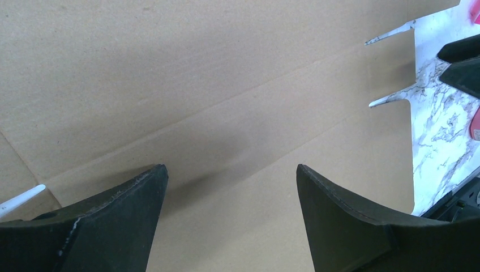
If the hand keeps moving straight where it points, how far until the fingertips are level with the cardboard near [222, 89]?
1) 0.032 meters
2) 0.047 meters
2) 0.047 meters
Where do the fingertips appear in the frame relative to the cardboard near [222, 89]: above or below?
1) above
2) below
2) below
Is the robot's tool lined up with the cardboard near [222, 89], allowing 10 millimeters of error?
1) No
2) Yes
1) No
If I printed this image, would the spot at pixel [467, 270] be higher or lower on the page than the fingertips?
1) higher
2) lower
2) lower
